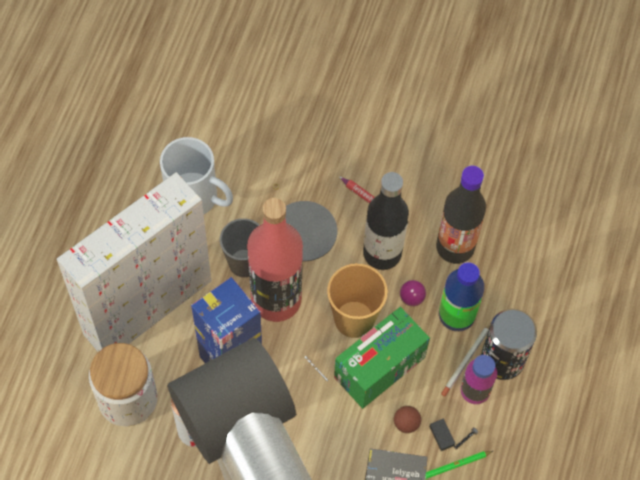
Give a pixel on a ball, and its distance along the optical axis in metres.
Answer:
[412, 293], 2.109 metres

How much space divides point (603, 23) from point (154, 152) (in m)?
0.77

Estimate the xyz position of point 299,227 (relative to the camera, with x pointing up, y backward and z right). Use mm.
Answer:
(19, -2190, -31)

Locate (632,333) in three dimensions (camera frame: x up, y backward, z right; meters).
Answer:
(-0.139, -2.129, 0.464)

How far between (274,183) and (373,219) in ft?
0.79

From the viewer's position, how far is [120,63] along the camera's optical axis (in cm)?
231.4

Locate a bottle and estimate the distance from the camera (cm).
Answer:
(386, 225), 203.4 cm

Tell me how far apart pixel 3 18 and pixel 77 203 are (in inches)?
14.46

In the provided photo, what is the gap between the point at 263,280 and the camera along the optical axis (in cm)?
199.7

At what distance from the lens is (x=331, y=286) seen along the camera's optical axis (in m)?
2.05

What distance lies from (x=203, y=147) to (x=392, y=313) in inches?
14.93

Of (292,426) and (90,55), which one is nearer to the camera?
(292,426)

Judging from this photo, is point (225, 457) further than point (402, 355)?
No

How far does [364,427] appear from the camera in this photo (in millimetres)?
2060

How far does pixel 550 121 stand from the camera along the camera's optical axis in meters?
2.28

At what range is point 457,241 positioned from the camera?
2102 millimetres

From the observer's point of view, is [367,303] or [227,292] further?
[367,303]

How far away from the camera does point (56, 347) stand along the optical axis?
2.10 metres

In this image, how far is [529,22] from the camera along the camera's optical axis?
7.750 feet
